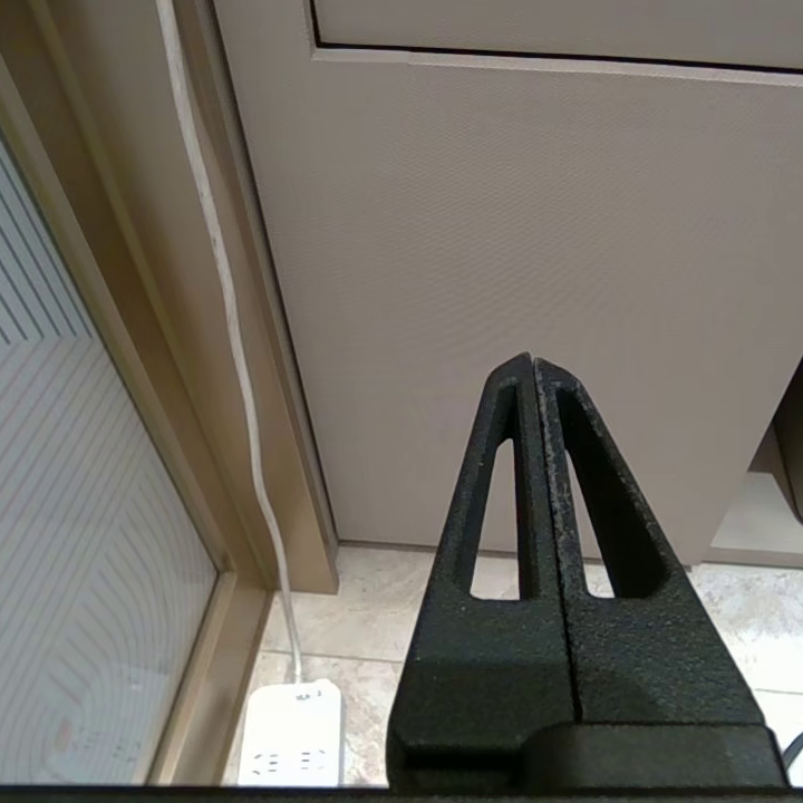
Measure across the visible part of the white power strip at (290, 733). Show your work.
Real size ≈ 9.7 cm
Endpoints: (243, 733), (342, 733)
Size in pixels = 342 - 243 = 99 px
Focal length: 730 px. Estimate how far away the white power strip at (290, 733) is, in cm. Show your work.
Distance from the camera = focal length · real size / size in pixels = 730 · 9.7 / 99 = 71.5 cm
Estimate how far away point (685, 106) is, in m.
0.43
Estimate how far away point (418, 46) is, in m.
0.43
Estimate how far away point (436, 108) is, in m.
0.45
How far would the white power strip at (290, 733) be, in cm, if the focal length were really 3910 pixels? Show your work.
Distance from the camera = focal length · real size / size in pixels = 3910 · 9.7 / 99 = 383.1 cm
